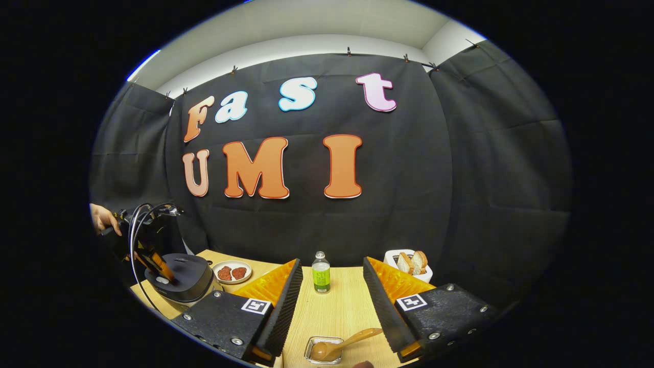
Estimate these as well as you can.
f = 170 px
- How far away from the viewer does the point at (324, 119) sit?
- 69.6 cm.
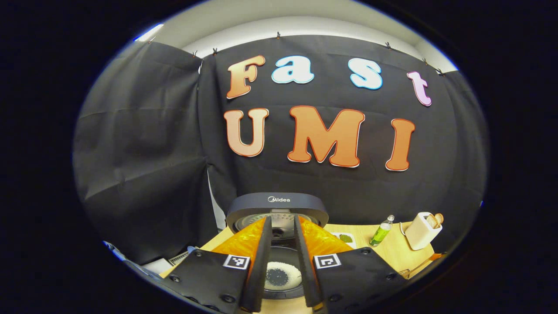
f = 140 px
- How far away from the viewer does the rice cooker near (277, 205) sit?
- 22.0 cm.
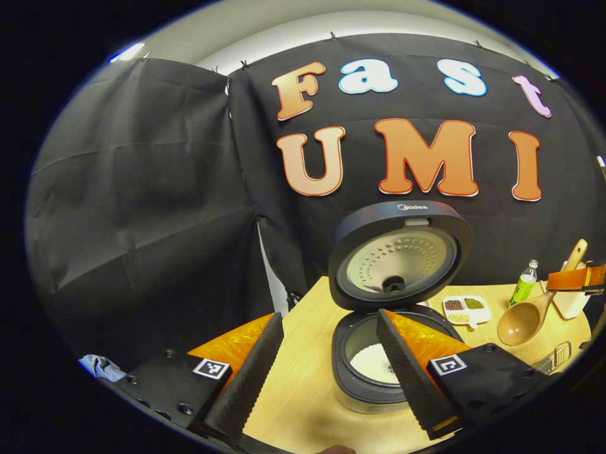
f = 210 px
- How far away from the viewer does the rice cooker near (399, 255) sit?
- 27.7 cm.
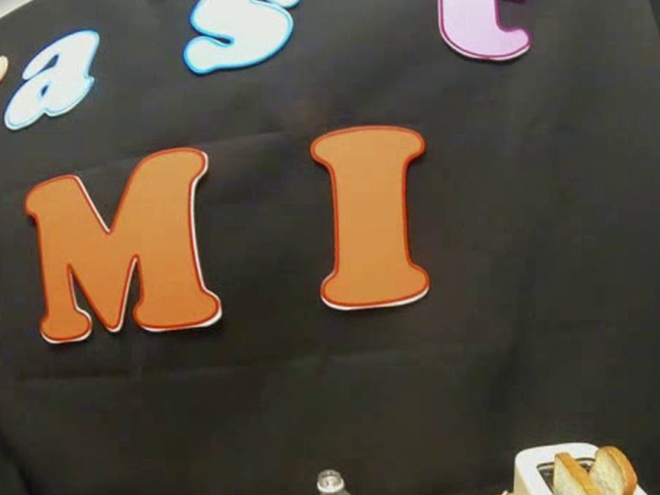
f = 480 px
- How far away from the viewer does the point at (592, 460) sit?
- 42.9 cm.
